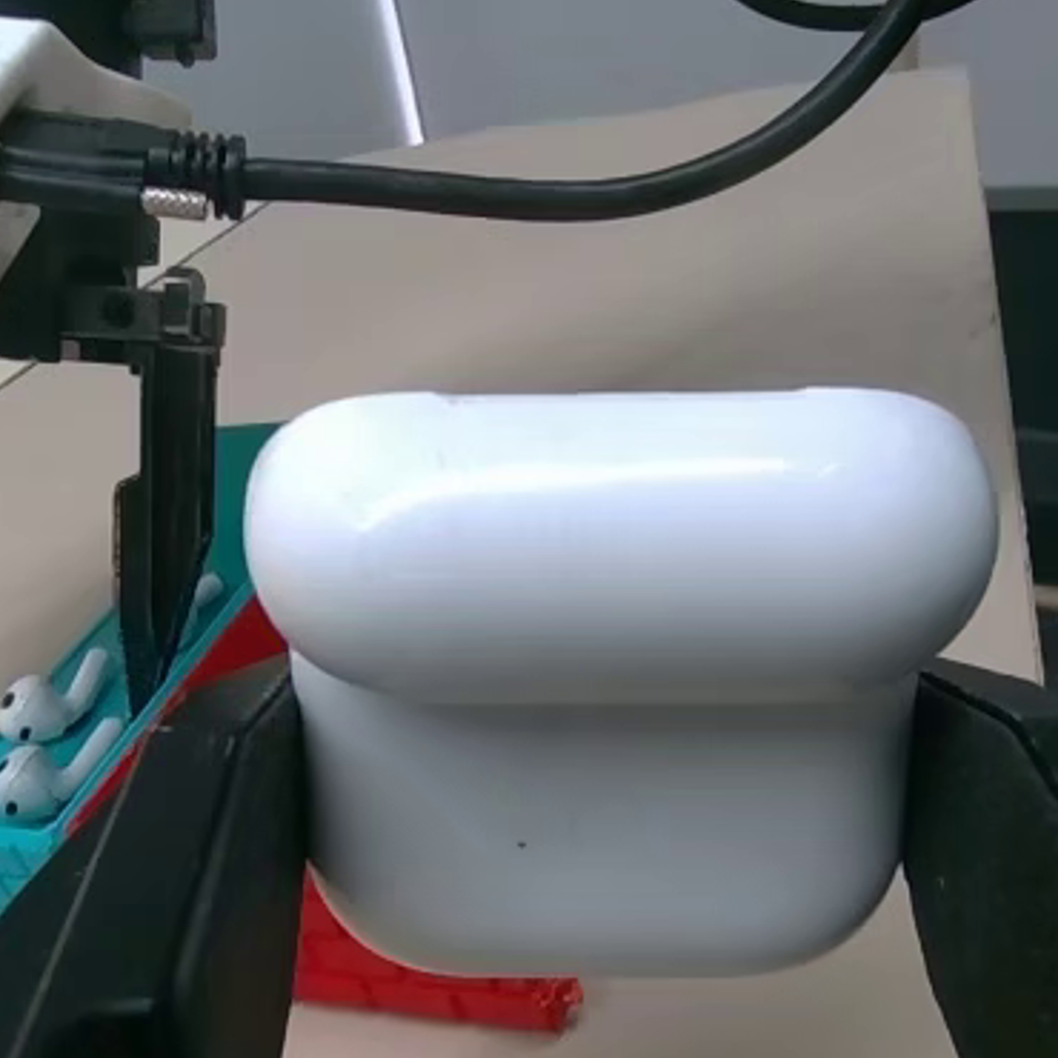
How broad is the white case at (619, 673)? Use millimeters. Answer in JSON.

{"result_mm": 47}

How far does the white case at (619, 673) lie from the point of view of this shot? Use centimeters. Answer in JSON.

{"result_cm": 7.2}

